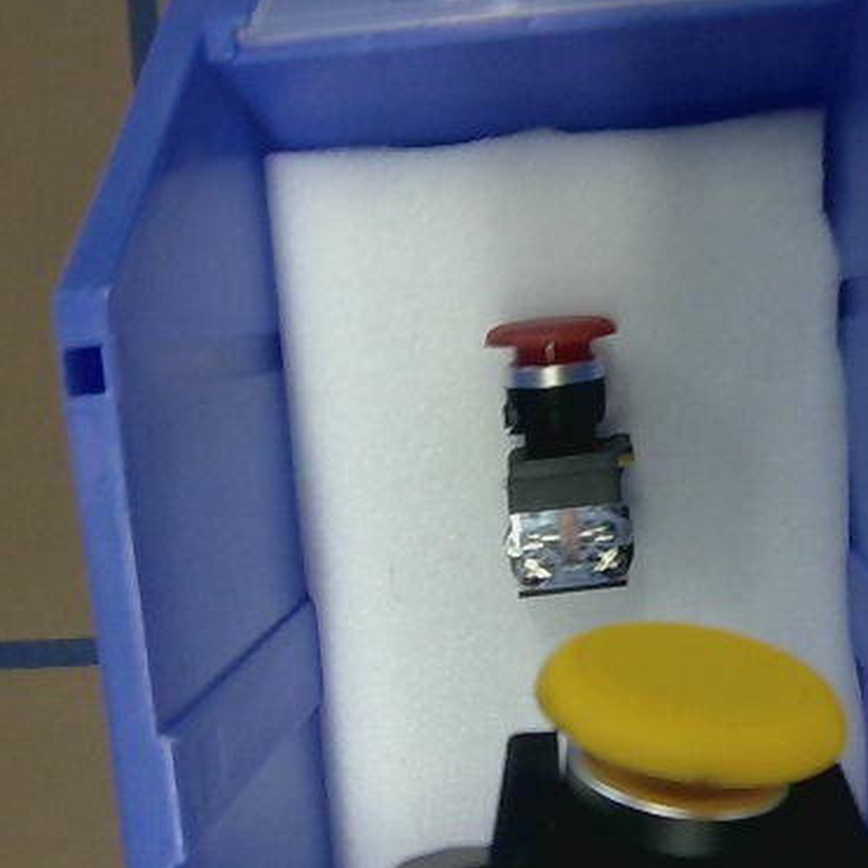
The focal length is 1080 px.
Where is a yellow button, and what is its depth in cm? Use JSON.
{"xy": [677, 703], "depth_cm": 14.6}
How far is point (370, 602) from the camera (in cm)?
33.6
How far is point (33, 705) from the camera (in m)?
0.373
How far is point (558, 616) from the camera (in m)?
0.336
